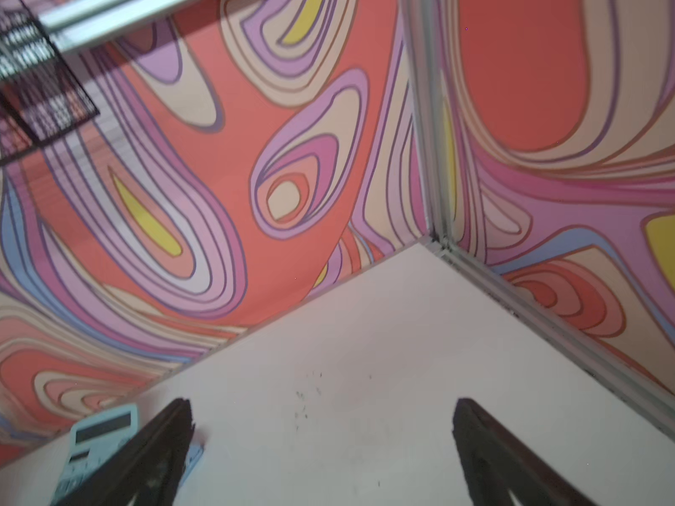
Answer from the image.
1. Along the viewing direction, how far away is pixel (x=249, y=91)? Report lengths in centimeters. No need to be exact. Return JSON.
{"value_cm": 39}
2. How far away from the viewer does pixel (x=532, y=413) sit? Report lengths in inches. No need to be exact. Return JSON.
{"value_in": 12}
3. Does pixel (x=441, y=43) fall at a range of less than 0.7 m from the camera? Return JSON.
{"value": true}
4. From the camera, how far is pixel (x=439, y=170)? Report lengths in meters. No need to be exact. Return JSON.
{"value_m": 0.50}
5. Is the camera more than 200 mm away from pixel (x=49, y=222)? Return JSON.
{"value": true}
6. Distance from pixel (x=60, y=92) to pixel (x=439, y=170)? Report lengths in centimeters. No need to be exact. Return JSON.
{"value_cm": 52}
